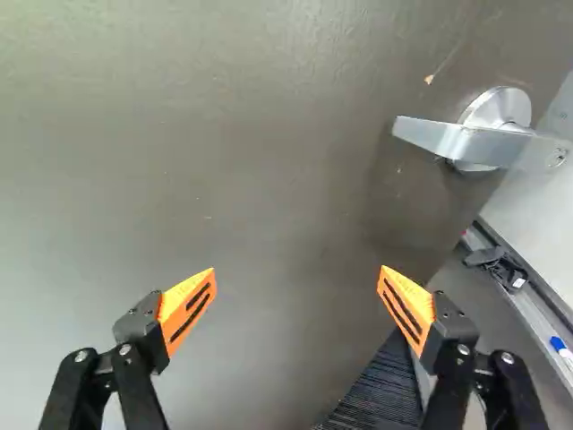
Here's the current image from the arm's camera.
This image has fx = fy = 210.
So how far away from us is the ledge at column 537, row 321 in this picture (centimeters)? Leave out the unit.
47.1

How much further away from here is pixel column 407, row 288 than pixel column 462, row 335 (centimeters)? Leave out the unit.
4.0

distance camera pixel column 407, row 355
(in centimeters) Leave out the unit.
103.9

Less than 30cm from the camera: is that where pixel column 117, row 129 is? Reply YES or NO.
YES

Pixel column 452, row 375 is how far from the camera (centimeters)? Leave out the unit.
9.2

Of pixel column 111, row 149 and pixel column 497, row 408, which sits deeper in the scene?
pixel column 111, row 149

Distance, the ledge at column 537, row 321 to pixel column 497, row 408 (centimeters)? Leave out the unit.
61.5

